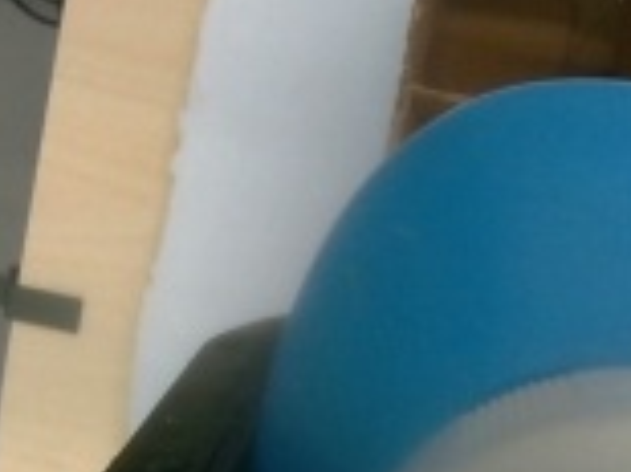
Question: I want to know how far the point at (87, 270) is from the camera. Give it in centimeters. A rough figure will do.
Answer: 55 cm

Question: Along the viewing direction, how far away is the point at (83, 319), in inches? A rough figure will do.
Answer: 22 in

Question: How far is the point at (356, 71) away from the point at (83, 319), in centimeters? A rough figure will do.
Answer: 22 cm

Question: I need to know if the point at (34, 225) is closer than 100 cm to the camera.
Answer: yes

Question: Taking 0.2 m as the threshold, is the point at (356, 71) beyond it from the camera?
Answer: yes

